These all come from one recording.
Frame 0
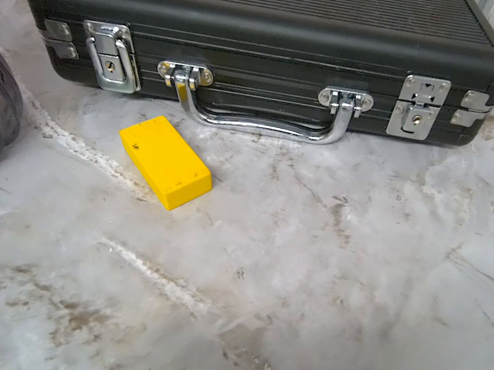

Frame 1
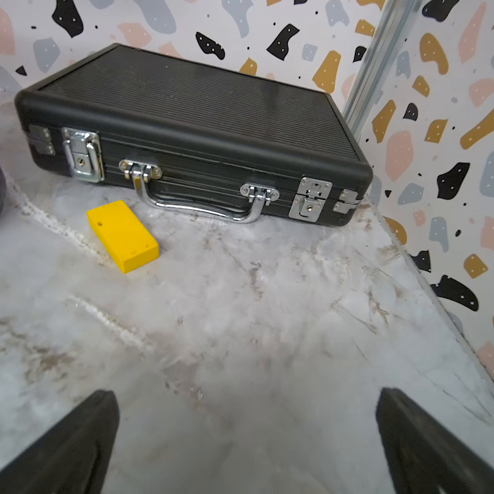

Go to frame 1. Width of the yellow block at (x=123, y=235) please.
3.2 cm wide.
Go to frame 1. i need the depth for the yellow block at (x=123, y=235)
The depth is 21.0 cm.
